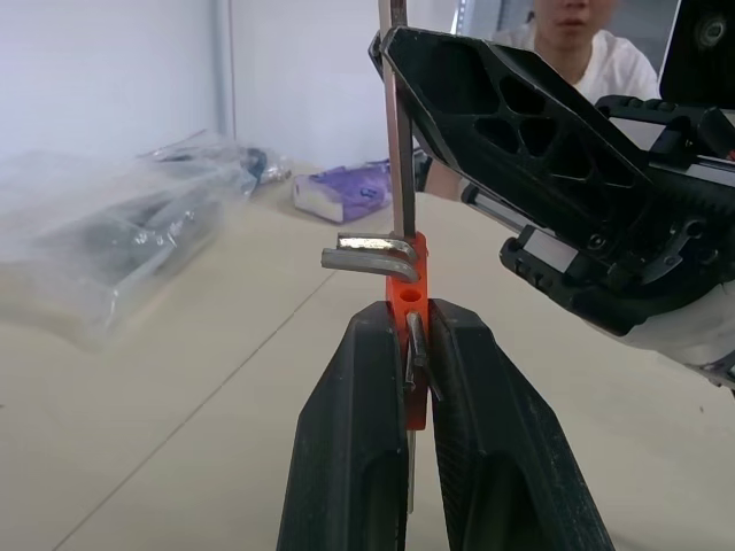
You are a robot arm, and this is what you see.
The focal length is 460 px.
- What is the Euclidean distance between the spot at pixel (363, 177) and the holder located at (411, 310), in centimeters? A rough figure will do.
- 53 cm
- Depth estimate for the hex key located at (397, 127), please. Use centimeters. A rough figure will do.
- 9 cm
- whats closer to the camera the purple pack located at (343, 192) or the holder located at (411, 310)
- the holder
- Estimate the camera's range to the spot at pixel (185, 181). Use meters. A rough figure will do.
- 0.49 m
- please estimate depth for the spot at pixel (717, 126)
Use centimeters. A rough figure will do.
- 11 cm
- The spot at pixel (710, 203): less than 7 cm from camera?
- no
